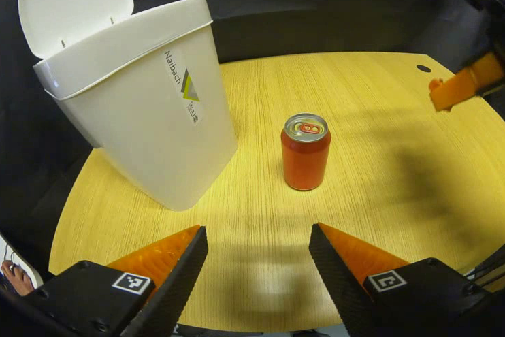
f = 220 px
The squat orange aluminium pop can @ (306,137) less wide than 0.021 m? no
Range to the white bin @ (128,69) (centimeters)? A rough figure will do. 15 cm
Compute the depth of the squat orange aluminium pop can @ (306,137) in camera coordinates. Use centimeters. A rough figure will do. 23 cm
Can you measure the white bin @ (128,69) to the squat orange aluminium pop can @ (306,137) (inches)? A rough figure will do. 8 in
